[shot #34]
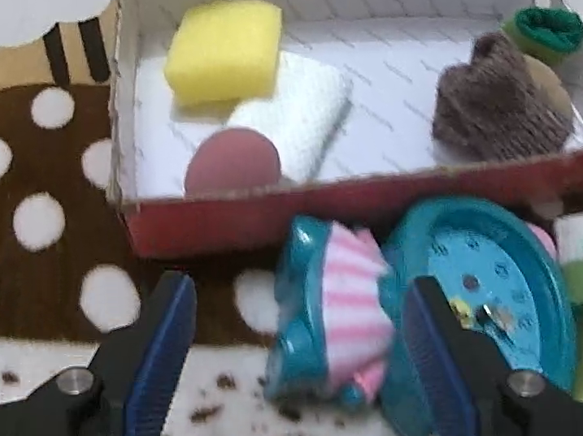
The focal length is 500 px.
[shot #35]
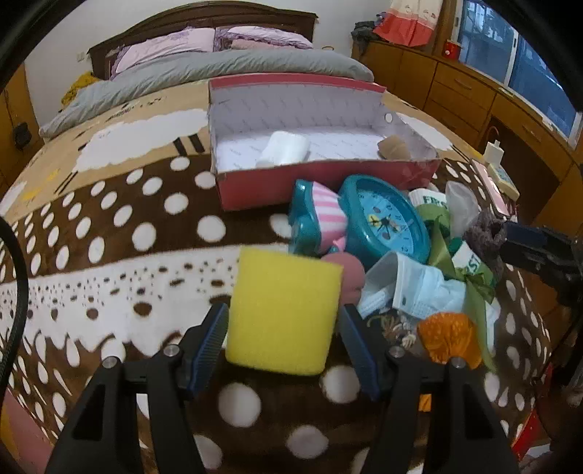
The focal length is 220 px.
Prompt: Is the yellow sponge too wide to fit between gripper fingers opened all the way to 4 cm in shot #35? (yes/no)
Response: yes

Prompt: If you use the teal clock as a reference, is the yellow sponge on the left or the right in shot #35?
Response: left

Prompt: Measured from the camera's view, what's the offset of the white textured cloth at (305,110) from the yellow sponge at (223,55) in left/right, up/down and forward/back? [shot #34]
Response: right: 4.1 cm, down: 2.9 cm and back: 0.0 cm

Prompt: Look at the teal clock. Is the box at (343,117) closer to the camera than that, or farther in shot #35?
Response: farther

